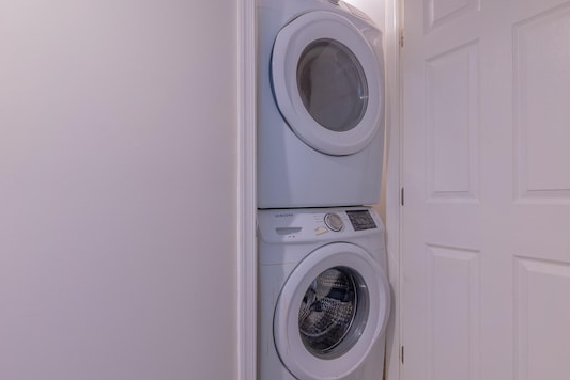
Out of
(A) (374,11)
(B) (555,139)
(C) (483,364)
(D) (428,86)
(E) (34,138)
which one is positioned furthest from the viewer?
(A) (374,11)

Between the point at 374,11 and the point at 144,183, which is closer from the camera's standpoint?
the point at 144,183

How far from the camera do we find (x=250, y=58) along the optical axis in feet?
3.58

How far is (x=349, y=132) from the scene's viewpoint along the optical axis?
1397 mm

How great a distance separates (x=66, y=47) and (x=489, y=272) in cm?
142

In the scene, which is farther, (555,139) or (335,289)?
(335,289)

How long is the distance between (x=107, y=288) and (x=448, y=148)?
48.7 inches

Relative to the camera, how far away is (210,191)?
1.03 metres

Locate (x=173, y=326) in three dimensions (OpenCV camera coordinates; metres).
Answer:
(-0.32, 0.40, 0.98)

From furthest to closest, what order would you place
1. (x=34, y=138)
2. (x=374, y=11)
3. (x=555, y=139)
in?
(x=374, y=11) → (x=555, y=139) → (x=34, y=138)

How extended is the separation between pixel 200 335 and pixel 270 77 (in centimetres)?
91

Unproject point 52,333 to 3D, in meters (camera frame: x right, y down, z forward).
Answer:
(-0.56, 0.35, 0.83)

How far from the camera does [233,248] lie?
1081 mm

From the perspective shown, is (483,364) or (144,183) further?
(483,364)

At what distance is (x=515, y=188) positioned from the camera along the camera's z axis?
3.45ft

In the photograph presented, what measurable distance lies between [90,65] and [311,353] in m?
1.20

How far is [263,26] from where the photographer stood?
1.23 m

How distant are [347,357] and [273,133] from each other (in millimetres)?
948

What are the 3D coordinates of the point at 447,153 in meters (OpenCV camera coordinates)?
(0.64, -0.14, 1.27)

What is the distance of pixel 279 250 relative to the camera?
1211mm

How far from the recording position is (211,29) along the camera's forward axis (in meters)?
1.05

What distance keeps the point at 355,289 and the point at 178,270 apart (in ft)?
2.66

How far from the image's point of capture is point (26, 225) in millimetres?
807
